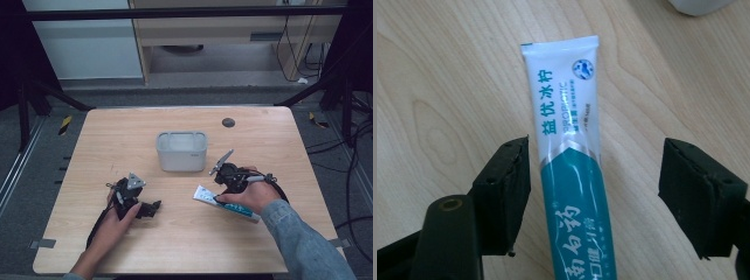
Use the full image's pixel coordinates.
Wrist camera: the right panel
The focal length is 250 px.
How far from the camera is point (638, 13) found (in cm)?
16.2

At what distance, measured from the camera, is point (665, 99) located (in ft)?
0.516

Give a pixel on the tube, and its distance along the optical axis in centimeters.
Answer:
(564,98), 13.8 centimeters

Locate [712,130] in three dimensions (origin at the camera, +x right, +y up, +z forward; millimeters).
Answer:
(94, 6, 156)

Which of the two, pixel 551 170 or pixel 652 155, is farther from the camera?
pixel 652 155

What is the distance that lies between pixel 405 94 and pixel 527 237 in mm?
112

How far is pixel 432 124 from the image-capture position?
153 millimetres

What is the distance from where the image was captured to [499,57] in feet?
0.518

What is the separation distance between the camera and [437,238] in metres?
0.057

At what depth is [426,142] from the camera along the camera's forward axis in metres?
0.152

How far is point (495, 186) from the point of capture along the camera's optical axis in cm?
6.8

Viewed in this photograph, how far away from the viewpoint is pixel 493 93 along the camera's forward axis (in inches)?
6.13

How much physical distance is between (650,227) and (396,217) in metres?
0.149

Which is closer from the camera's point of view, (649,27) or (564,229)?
(564,229)

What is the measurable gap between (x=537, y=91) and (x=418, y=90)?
2.91 inches

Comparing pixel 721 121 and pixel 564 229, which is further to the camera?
pixel 721 121

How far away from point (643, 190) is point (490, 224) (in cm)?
10.7

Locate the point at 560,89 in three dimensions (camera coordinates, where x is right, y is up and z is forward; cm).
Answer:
(-0.1, 2.8, 13.9)
